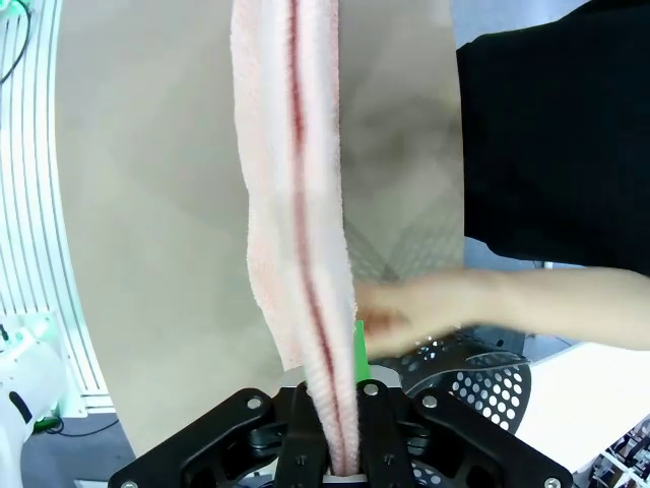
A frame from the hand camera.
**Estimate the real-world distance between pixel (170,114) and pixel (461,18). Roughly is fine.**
They're about 1521 mm apart.

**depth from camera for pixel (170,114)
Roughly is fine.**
Pixel (170,114) sits about 424 mm away.

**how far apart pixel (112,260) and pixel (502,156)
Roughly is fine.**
I get 572 mm.

